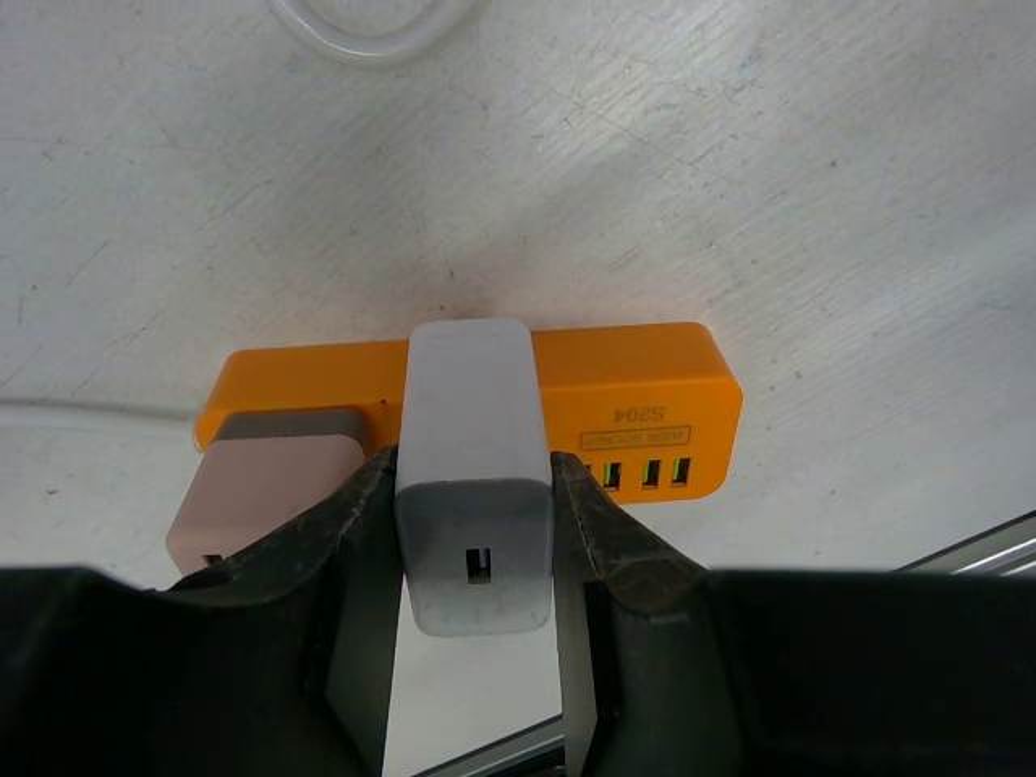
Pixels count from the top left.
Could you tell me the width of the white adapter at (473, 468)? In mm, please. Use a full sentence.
The breadth of the white adapter at (473, 468) is about 29 mm.
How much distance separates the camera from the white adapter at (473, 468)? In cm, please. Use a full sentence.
The white adapter at (473, 468) is at a depth of 12.1 cm.
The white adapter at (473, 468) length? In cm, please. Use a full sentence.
End to end, the white adapter at (473, 468) spans about 7.2 cm.
